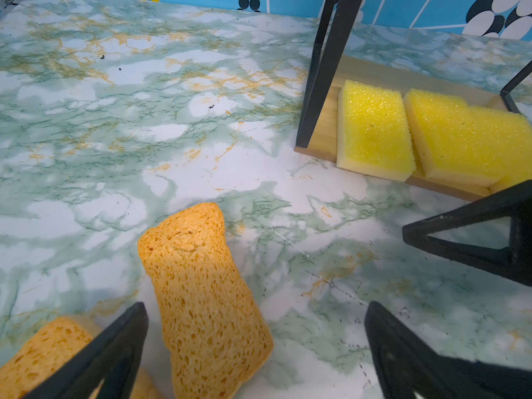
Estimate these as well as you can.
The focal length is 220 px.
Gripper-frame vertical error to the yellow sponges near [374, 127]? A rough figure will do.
up: 0.03 m
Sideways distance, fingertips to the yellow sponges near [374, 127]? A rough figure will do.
right: 0.13 m
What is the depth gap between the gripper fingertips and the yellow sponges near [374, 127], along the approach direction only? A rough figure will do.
0.17 m
